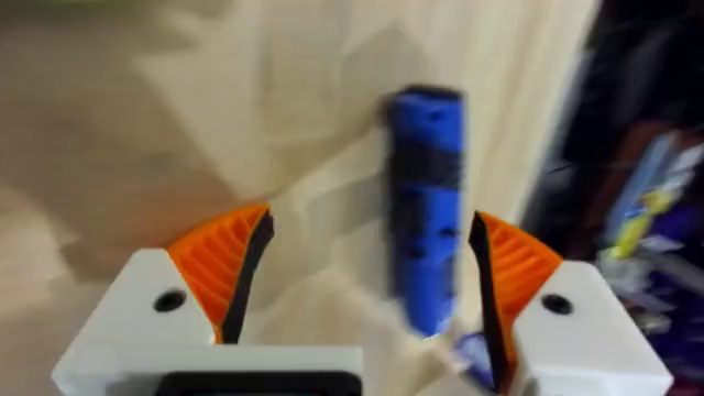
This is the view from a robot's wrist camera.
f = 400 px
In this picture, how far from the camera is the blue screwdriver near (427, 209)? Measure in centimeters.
That's 24.1 centimeters.
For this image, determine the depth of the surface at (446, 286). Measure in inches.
Its depth is about 11.1 inches.
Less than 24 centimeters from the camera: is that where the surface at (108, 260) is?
yes
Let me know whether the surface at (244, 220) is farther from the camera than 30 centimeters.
no
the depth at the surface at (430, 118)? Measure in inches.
Roughly 8.2 inches from the viewpoint.
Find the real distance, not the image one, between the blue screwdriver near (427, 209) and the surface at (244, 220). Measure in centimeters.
It comes to 11.0 centimeters.
